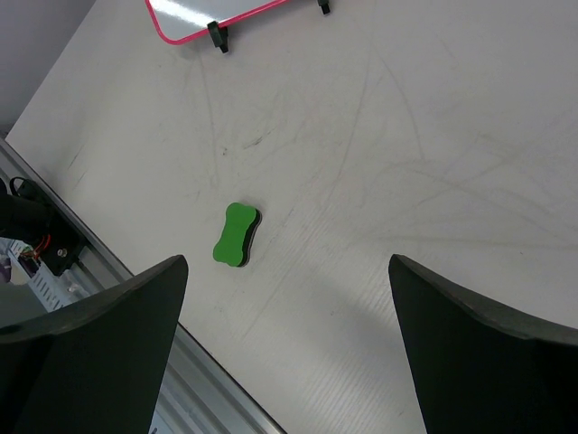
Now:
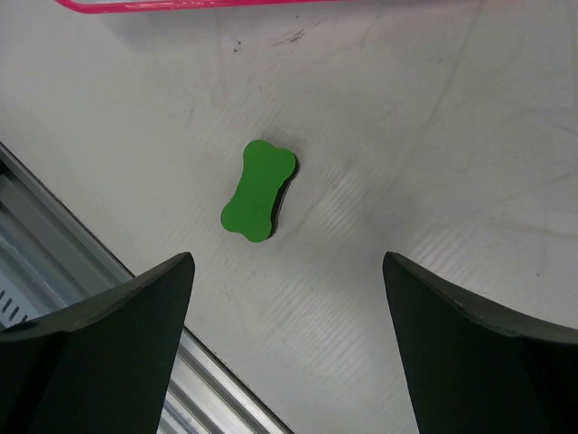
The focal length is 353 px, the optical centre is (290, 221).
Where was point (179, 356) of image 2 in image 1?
[184, 357]
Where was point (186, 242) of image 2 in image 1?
[194, 275]
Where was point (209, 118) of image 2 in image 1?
[208, 195]
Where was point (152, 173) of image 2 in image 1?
[174, 233]
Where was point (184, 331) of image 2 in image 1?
[189, 336]
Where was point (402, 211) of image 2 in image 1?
[326, 236]
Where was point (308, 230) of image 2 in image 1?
[269, 257]
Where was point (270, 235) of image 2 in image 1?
[244, 262]
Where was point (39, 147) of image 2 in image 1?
[107, 226]
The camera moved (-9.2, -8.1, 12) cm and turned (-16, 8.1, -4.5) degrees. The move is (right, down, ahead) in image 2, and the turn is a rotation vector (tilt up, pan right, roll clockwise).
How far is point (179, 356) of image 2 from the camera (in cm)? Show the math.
Match in image 1: (184, 357)
Lens distortion: small
Corrected for the turn = (184, 357) rotated by (16, -8.1, 4.5) degrees = (129, 246)
Parallax in y = 246 − 356 = -110 px
Pixels from centre = 246 − 221 = 25 px
Depth = (focal length × move down − pixels from centre × move ahead) / parallax = (353 × (-8.1) − 25 × 12) / (-110) = (-2859.3 − 300) / (-110) = -3159.3 / (-110) = 28.7 cm
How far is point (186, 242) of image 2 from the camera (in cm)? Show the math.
Match in image 1: (194, 275)
Lens distortion: small
Corrected for the turn = (194, 275) rotated by (16, -8.1, 4.5) degrees = (137, 166)
Parallax in y = 166 − 242 = -76 px
Pixels from centre = 166 − 221 = -55 px
Depth = (focal length × move down − pixels from centre × move ahead) / parallax = (353 × (-8.1) − (-55) × 12) / (-76) = (-2859.3 − (-660)) / (-76) = -2199.3 / (-76) = 28.9 cm
